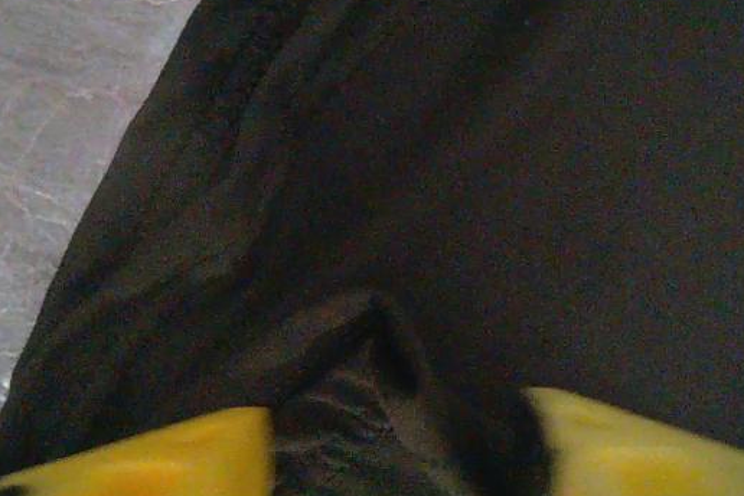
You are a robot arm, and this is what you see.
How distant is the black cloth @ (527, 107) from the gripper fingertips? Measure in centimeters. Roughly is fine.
6
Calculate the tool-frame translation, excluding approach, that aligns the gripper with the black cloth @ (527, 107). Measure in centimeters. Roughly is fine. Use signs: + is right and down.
(3, -4)
